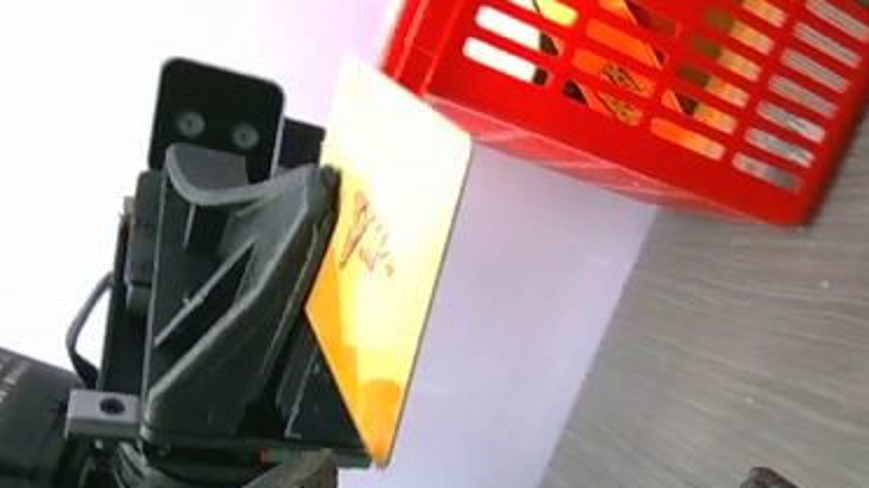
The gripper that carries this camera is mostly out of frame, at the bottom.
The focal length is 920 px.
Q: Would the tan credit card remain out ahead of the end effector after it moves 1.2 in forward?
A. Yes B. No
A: A. Yes
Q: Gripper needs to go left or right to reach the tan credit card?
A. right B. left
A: B. left
